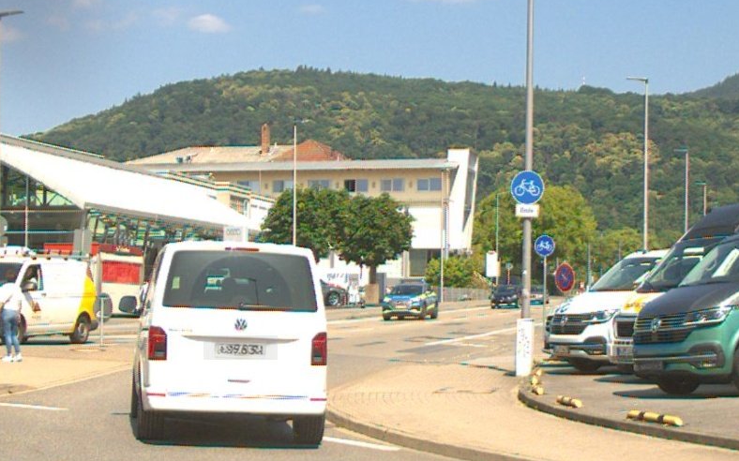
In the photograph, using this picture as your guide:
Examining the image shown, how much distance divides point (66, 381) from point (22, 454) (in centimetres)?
1157

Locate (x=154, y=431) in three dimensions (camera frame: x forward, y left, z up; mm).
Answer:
(14780, 2123, -1889)

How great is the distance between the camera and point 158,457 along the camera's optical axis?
13467 millimetres

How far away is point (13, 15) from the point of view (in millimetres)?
45725

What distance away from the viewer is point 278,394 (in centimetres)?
1444

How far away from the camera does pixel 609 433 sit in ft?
51.0

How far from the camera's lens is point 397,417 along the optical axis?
17620 mm

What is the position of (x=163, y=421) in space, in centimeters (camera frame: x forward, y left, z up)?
(1473, 202, -179)

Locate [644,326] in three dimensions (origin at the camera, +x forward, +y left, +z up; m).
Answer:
(19.01, -3.43, -1.14)

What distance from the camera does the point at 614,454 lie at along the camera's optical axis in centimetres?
1384

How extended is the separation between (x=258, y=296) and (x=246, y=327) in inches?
13.6

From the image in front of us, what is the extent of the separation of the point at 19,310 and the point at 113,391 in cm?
584

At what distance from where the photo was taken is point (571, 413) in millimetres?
17390

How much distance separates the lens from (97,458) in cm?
1322

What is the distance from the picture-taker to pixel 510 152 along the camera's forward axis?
2772 cm

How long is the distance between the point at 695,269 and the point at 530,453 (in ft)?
21.3
